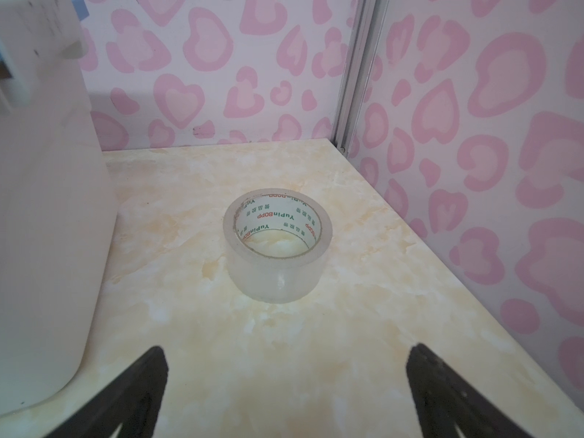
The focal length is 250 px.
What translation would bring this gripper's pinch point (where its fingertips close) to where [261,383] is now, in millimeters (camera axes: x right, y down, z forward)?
(-18, 56, 75)

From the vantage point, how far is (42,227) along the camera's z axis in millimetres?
125

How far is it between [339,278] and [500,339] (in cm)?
14.1

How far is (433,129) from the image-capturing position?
0.337m

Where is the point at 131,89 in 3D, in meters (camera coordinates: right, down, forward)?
(-0.236, -0.178, 0.355)

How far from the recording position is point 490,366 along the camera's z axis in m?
0.197

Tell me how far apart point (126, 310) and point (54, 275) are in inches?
2.83

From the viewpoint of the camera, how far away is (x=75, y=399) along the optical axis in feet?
0.485

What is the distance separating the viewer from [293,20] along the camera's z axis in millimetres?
373

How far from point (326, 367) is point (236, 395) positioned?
66mm

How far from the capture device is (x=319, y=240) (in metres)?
0.211

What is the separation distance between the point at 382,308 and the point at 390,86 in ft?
1.084

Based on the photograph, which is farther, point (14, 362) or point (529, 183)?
point (529, 183)

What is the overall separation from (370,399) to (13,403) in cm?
21.3

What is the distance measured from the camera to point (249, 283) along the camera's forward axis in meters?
0.206

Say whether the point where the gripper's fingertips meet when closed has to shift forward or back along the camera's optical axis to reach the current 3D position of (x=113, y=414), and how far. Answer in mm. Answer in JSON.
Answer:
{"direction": "back", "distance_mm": 29}

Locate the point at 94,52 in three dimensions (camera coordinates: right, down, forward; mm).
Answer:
(-262, -206, 318)

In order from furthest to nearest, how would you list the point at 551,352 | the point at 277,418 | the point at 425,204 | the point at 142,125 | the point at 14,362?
1. the point at 142,125
2. the point at 425,204
3. the point at 551,352
4. the point at 277,418
5. the point at 14,362

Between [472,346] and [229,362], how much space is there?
0.648 feet

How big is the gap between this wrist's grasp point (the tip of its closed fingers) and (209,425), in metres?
0.100

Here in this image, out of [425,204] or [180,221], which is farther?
[425,204]

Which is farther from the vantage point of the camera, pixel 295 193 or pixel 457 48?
pixel 457 48

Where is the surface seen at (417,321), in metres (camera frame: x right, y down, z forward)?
(0.110, 0.084, 0.217)

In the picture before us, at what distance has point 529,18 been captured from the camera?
234 mm

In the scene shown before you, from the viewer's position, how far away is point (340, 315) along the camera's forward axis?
0.699 feet

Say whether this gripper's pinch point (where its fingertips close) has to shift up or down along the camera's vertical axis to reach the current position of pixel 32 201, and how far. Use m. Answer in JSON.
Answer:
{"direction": "up", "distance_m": 0.059}

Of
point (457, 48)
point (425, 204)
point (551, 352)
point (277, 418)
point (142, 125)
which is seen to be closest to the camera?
point (277, 418)
